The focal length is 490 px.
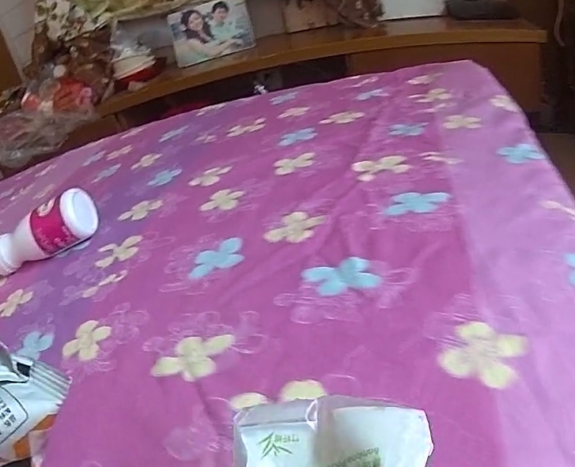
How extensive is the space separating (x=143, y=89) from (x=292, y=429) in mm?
1458

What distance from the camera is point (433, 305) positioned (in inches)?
9.33

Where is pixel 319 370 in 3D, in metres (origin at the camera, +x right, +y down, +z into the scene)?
(0.015, 0.063, 0.216)

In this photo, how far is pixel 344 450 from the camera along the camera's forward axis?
0.10 metres

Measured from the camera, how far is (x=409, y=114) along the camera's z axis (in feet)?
1.62

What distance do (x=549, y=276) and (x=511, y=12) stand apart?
1.42m

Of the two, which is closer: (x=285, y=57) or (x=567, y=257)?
(x=567, y=257)

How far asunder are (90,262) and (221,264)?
0.450 ft

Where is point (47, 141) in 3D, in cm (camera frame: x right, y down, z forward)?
(-75.8, -34.6, 143.6)

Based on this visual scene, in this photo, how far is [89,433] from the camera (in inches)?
8.63

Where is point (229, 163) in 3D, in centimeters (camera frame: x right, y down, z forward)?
(-5.6, -7.1, 47.9)

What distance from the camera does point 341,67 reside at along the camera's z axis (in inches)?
53.23

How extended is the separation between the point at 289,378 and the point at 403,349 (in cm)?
5.5

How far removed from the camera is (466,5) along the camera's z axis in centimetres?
135.0

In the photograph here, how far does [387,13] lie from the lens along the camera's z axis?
4.693 ft

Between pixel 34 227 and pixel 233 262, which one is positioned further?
pixel 34 227

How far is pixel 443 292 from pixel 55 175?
64.0cm

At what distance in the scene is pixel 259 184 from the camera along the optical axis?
41.5cm

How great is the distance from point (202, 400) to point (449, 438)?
116 mm

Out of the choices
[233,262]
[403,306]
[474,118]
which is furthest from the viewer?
[474,118]

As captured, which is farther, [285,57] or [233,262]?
[285,57]

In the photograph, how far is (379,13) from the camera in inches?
54.59

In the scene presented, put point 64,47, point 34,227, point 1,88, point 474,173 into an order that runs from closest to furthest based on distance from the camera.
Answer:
point 474,173 → point 34,227 → point 64,47 → point 1,88
